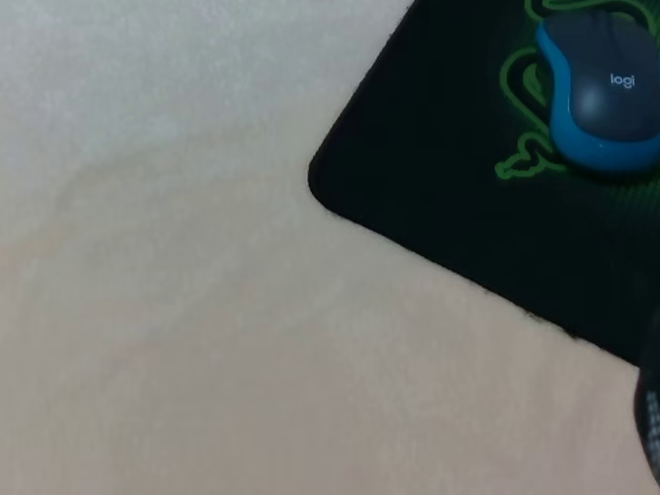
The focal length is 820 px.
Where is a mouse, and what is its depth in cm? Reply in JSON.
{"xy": [609, 96], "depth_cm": 37.1}
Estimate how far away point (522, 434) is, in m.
0.333
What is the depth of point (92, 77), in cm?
41.9
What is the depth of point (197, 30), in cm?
43.6
